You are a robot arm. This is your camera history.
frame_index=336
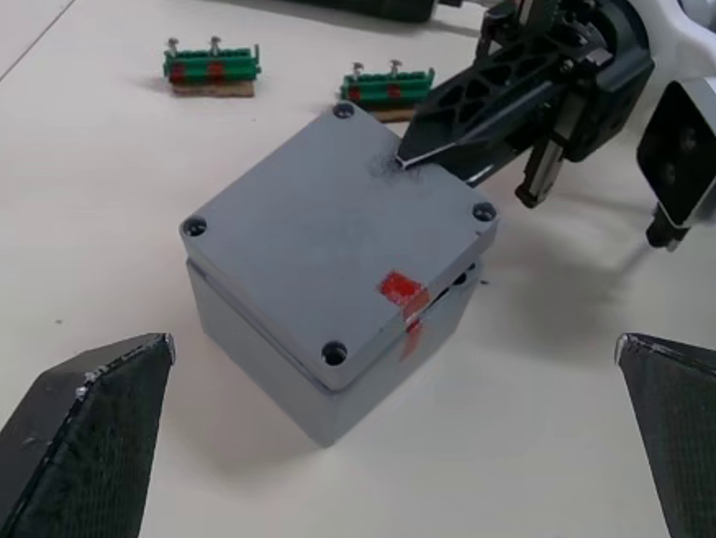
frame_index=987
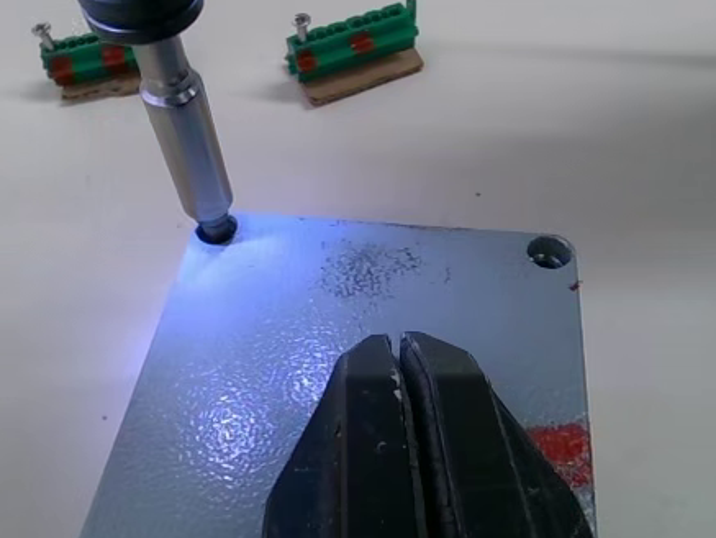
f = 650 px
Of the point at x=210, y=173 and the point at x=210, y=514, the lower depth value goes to the point at x=210, y=514.
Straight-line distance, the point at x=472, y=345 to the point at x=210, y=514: 2in.
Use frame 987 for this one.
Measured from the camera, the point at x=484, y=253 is 5in away.
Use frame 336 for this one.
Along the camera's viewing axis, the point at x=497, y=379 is 10in out.
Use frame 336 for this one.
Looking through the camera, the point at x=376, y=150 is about 8in away.
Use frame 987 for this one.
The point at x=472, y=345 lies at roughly 4in from the camera.
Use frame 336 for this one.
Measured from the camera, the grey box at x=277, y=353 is 8in away.
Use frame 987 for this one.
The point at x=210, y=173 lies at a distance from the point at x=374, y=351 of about 2in.
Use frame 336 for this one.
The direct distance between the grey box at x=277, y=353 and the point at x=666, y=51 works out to 7in.
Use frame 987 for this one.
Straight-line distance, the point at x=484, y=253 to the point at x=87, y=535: 3in.
